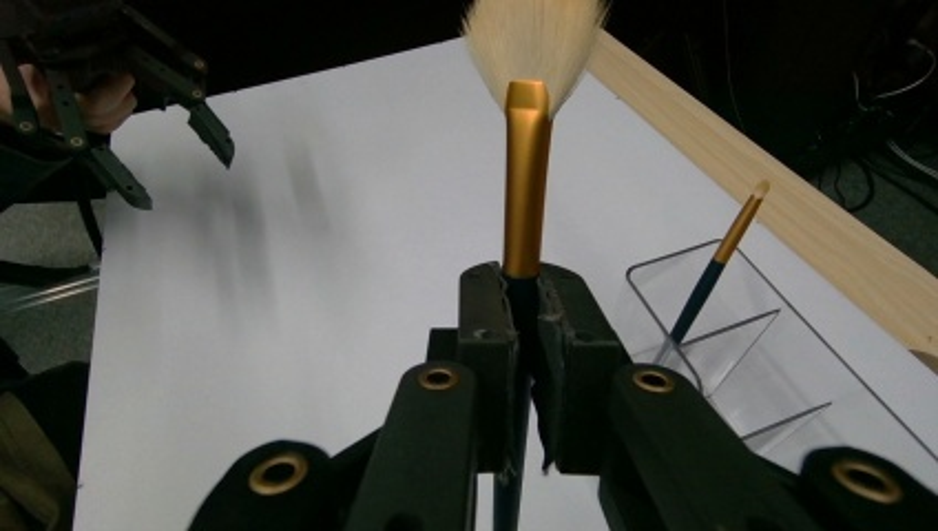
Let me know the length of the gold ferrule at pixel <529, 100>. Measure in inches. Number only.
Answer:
1.4
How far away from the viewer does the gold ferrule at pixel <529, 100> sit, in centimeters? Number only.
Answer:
8.3
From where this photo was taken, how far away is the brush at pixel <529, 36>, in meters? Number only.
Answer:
0.083
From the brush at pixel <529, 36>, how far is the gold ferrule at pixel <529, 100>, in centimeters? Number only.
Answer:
1.1
